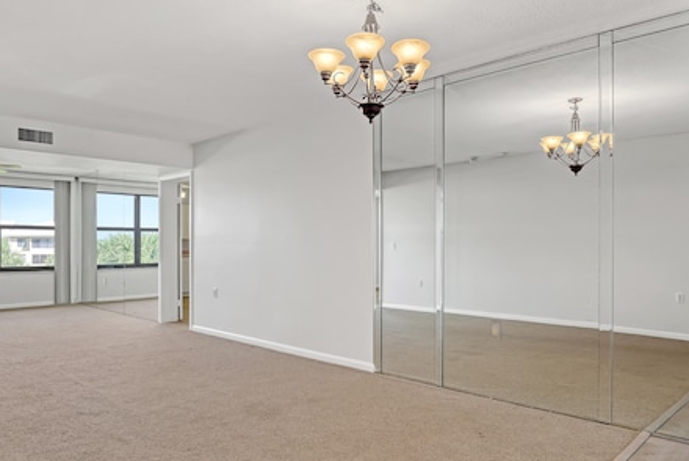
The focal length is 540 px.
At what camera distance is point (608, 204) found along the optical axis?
3858 mm

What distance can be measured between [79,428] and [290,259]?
2982mm

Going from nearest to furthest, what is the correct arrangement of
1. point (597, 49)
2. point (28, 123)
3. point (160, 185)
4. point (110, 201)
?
1. point (597, 49)
2. point (28, 123)
3. point (160, 185)
4. point (110, 201)

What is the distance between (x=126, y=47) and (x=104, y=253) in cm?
685

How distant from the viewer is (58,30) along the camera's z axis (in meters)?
3.61

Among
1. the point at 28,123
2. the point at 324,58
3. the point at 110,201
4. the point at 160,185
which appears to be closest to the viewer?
the point at 324,58

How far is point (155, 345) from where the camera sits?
6.40 metres

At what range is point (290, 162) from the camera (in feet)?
20.1

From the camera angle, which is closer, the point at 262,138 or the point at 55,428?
the point at 55,428

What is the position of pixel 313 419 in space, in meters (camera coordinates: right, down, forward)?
(-0.22, 1.34, 3.81)

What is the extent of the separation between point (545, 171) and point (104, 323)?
6.68m

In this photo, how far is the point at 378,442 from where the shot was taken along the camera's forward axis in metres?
3.38

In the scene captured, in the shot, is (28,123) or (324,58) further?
(28,123)

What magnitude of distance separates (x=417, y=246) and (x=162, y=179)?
4929 mm

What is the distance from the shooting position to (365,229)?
5.36 m

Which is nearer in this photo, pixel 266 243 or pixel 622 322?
pixel 622 322

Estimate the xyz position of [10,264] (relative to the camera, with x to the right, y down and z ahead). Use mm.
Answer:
(-6069, 614, 9557)

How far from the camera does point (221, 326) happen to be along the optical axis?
700 centimetres

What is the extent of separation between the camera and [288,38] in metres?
3.81

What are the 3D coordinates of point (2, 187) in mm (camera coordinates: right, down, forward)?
(-6107, -765, 9422)

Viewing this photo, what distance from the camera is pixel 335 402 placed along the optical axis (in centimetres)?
422

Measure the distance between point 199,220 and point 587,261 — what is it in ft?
16.9

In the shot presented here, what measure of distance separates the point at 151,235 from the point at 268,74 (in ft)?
20.7
